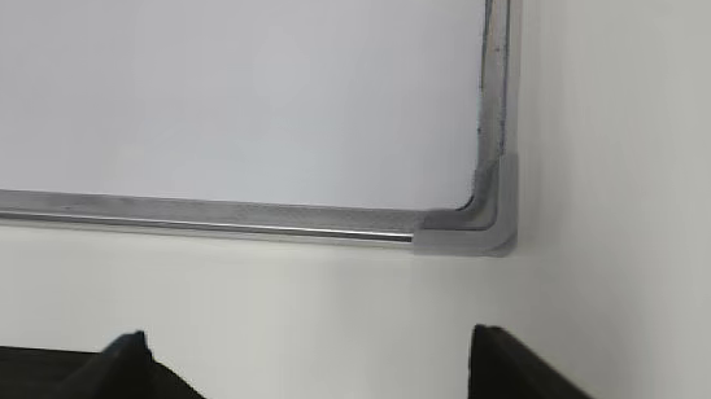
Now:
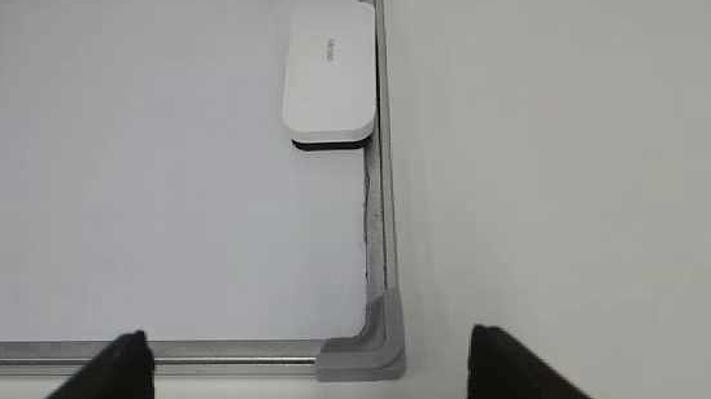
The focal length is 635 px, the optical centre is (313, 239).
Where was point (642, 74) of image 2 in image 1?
out of view
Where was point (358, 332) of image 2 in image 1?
[464, 204]
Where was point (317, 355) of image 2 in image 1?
[415, 231]
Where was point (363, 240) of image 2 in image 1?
[478, 83]
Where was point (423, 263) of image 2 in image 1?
[550, 115]
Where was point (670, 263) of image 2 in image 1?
out of view
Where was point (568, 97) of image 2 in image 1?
out of view
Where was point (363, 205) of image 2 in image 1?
[482, 33]
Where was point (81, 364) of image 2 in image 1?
[160, 222]
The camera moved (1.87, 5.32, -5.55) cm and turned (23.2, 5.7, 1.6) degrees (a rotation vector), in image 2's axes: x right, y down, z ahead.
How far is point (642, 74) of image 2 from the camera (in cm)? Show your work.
Same point in image 1: out of view, so can't triangulate
Depth by eye: about 45.5 cm
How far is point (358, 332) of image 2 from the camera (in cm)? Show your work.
Same point in image 1: (464, 204)
Lens distortion: small
Corrected for the turn = (464, 204) rotated by (-23.2, -5.7, -1.6) degrees = (408, 465)
Disparity in y = 465 - 332 = 133 px
Pixels from centre = 465 - 239 = 226 px
Depth = (focal length * move down - pixels from centre * move ahead) / disparity = (635 * 5.32 - 226 * (-5.55)) / 133 = (3378.2 - (-1254.3)) / 133 = 4632.5 / 133 = 34.8 cm
